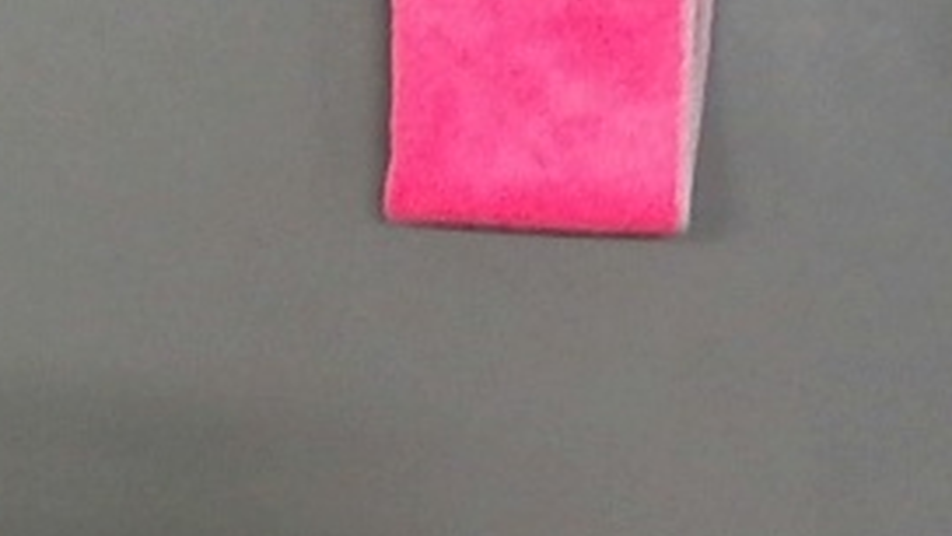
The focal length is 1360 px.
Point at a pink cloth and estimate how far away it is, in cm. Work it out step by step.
Pixel: (547, 36)
Edge pixels: (392, 67), (703, 82)
Size in pixels = sqrt((703 - 392)**2 + (82 - 67)**2) = 311 px
True size ~ 12.1 cm
Depth = focal length * true size / size in pixels = 1360 * 12.1 / 311 = 52.9 cm
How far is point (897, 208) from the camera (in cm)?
54.2
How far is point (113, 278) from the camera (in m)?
0.57
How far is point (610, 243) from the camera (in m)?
0.55
